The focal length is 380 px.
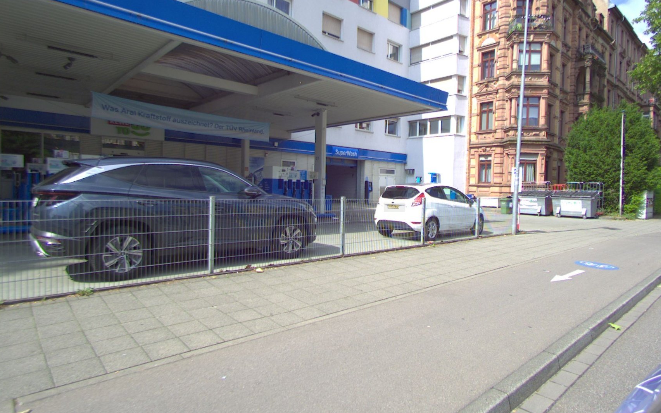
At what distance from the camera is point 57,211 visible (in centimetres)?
471

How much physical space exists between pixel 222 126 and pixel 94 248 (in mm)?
8495

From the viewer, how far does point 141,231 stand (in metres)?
5.27

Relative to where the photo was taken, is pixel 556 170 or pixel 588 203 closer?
pixel 588 203

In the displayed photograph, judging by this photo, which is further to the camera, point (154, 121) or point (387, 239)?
point (154, 121)

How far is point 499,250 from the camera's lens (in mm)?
8508

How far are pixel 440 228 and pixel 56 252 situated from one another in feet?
25.9

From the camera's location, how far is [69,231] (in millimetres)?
4520

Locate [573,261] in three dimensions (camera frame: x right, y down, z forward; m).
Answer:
(4.84, 1.06, 7.58)

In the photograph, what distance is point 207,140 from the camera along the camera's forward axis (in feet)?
65.5

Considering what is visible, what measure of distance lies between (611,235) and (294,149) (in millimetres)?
16494

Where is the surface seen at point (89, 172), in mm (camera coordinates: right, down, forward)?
(-3109, -419, 5035)

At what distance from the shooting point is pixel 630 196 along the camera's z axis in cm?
2104

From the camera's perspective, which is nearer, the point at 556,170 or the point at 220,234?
the point at 220,234

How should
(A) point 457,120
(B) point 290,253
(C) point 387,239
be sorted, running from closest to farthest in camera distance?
(B) point 290,253 < (C) point 387,239 < (A) point 457,120

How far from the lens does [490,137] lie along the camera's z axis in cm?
2696

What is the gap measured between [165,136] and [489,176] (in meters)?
21.5

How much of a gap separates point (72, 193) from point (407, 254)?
543 centimetres

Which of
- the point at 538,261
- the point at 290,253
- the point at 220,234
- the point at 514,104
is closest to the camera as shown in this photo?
the point at 220,234

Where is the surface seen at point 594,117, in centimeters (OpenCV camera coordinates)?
(1588, -513, 2263)

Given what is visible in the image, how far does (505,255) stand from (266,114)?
12.5 m

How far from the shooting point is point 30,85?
1326 cm

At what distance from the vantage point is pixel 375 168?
28690 millimetres
